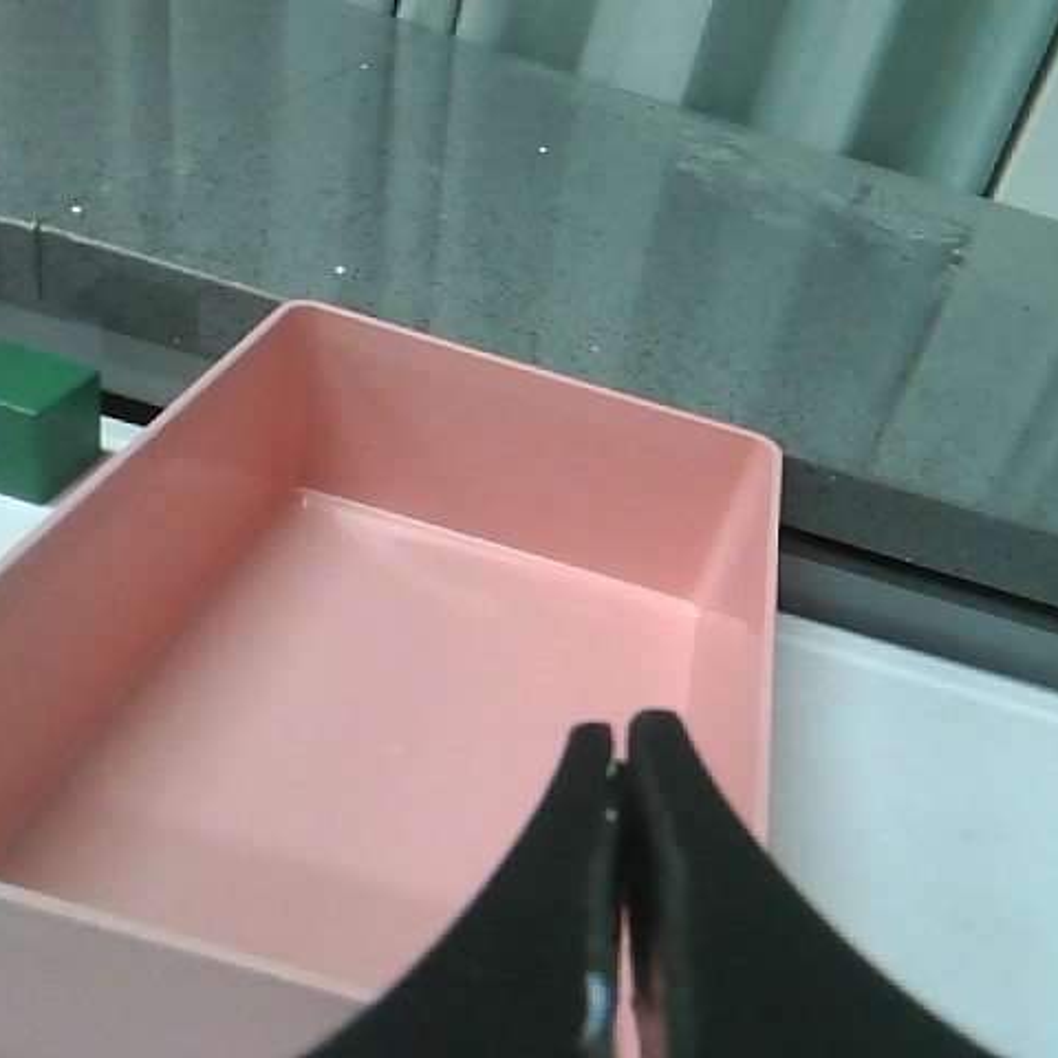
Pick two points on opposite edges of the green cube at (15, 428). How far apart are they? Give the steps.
Real size ≈ 7.3 cm
Edges: (15, 342), (15, 497)
Apparent size = 497 − 342 = 155 px
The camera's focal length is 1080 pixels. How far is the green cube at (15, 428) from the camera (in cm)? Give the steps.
Distance from the camera = focal length × real size / apparent size = 1080 × 7.3 / 155 = 50.9 cm
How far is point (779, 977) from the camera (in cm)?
6.8
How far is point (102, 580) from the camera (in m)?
0.38
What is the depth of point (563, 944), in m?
0.07
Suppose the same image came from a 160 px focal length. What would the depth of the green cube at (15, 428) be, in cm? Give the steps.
Distance from the camera = focal length × real size / apparent size = 160 × 7.3 / 155 = 7.5 cm
